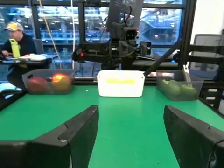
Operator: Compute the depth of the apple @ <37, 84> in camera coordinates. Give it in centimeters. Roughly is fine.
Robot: 62
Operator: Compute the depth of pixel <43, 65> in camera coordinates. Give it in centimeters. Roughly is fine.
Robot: 196
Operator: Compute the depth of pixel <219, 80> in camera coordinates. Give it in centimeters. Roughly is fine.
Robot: 76
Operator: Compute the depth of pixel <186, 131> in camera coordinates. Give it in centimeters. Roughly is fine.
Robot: 7
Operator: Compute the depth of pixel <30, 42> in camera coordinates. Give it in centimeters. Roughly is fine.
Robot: 224
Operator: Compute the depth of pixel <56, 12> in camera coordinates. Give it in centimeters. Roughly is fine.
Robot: 305
